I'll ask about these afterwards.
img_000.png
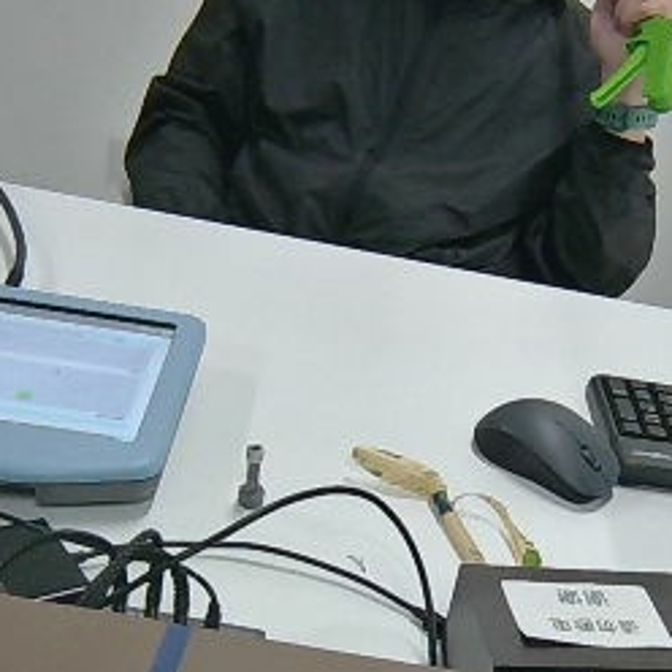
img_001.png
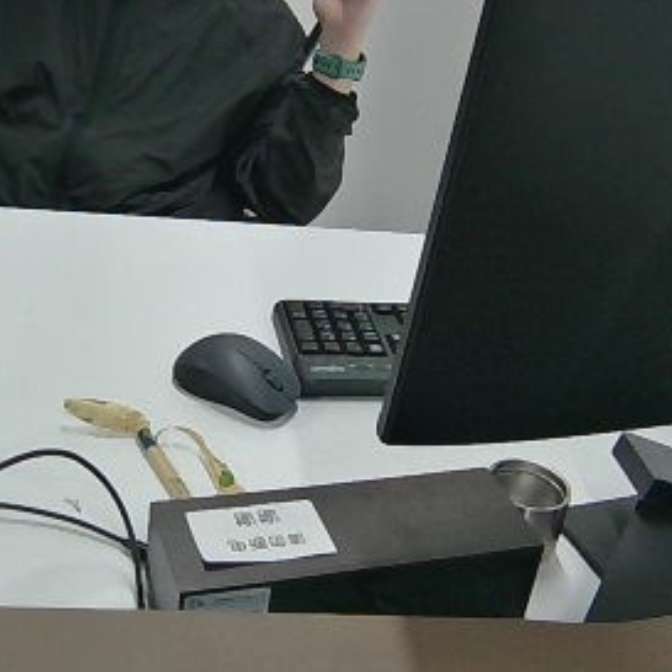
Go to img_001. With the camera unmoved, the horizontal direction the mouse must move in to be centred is right.
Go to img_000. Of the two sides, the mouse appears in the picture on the right.
